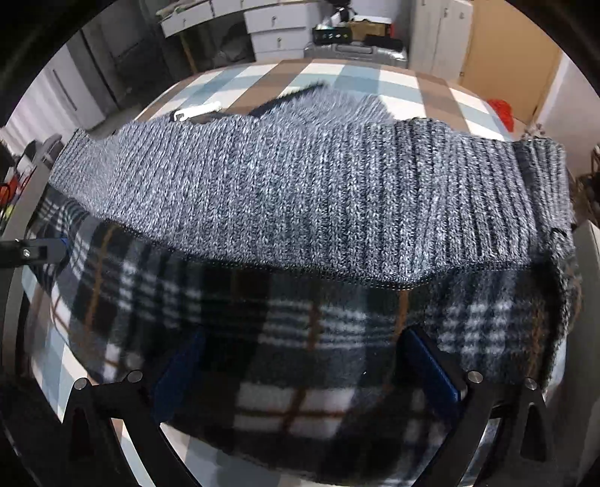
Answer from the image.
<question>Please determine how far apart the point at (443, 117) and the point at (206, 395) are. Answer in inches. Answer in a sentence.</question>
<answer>The Euclidean distance from the point at (443, 117) to the point at (206, 395) measures 15.0 in.</answer>
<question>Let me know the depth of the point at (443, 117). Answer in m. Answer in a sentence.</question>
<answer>The range from the camera to the point at (443, 117) is 0.237 m.</answer>
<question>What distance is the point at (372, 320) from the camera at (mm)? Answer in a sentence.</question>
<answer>Relative to the camera, the point at (372, 320) sits at a depth of 111 mm.</answer>
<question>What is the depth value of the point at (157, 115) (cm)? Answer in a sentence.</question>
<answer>The range from the camera to the point at (157, 115) is 31.0 cm.</answer>
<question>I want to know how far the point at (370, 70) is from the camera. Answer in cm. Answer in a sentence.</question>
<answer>The distance between the lens and the point at (370, 70) is 30.6 cm.</answer>
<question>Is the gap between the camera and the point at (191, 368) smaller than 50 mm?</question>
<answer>No</answer>
